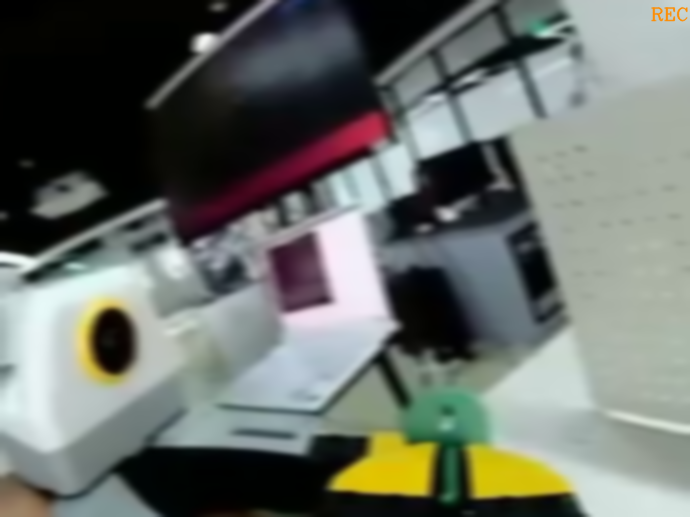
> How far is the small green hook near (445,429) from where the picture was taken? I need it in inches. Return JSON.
{"answer_in": 5}
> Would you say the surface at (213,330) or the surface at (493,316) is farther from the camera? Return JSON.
{"answer": "surface at (213,330)"}
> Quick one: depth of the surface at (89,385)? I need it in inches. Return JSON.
{"answer_in": 5}
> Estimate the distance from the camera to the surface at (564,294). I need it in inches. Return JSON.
{"answer_in": 18}
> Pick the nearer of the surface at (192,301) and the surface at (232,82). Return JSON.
{"answer": "surface at (232,82)"}
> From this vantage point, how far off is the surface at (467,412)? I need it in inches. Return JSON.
{"answer_in": 5}
